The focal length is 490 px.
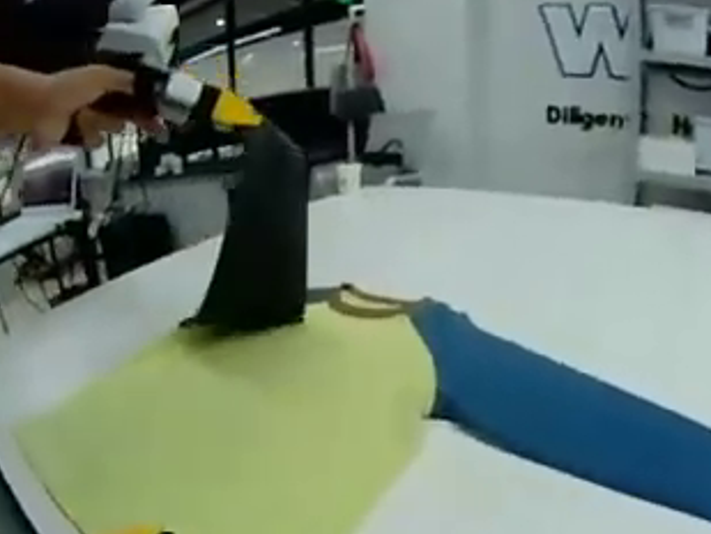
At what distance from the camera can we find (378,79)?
2855 mm

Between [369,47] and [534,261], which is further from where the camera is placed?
[369,47]

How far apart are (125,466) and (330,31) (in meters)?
4.016

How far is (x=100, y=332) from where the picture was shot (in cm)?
61.9

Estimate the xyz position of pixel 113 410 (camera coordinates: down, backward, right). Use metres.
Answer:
(0.131, -0.424, -0.243)

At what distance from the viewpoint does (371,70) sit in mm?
2809

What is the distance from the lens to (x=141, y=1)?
1.248 feet

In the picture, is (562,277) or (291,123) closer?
(562,277)

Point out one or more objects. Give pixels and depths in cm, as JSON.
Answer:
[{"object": "garment", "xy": [258, 440], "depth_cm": 36.5}, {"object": "dark sleeve", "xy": [251, 242], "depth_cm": 48.5}]

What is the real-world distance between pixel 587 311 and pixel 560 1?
2.546 m

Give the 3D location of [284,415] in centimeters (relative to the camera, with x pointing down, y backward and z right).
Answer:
(12.2, -39.4, -6.2)

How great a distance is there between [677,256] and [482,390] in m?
0.523

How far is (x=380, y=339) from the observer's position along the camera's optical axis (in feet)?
1.640

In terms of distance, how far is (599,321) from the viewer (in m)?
0.492

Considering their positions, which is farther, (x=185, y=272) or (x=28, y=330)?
(x=185, y=272)

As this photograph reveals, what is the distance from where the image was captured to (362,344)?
0.492 metres

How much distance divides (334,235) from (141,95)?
56.3 centimetres

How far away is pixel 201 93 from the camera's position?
0.409 meters
